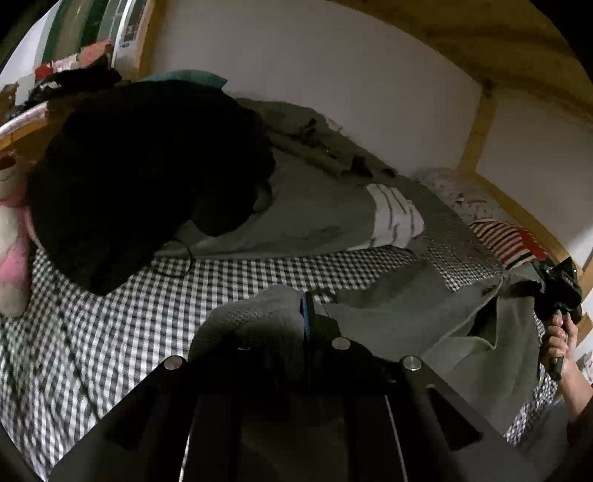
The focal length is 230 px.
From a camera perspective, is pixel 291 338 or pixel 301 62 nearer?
pixel 291 338

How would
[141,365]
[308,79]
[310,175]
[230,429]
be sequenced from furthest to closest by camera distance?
[308,79] > [310,175] > [141,365] > [230,429]

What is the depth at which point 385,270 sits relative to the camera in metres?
0.443

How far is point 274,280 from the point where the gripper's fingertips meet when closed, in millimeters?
233

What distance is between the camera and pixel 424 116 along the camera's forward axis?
94.4 cm

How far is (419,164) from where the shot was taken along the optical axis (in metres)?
1.122

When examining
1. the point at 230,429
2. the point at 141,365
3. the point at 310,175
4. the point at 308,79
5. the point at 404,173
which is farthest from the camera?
the point at 404,173

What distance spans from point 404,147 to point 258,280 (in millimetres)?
1128

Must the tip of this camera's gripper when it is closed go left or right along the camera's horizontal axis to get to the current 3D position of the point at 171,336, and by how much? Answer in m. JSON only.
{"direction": "left", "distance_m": 0.152}

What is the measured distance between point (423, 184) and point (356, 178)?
84.7 centimetres

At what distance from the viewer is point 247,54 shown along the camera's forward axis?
67.2 cm

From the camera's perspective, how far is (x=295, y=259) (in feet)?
1.347

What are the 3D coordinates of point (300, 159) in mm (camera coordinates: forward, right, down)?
(485, 16, -195)

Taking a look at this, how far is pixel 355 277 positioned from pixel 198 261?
0.275 m

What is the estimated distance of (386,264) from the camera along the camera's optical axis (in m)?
0.463

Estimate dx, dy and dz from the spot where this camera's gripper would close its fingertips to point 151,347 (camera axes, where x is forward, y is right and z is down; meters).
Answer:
(0.087, -0.172, 0.086)

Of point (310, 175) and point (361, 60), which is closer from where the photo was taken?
point (310, 175)

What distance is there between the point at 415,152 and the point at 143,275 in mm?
1334

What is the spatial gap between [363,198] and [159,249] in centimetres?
41.1

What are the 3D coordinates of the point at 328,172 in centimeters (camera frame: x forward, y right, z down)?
(49.2, 7.8, -16.8)

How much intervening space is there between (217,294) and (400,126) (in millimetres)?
1169

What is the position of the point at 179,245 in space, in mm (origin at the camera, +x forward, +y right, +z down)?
(324, -177, -3)

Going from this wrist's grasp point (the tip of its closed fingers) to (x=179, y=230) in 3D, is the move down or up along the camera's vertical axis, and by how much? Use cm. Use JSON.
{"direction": "up", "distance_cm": 6.0}

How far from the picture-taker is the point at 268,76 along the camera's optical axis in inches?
29.52

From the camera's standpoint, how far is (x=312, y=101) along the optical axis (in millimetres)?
853

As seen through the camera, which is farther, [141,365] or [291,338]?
[141,365]

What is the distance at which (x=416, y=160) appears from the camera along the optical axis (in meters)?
1.106
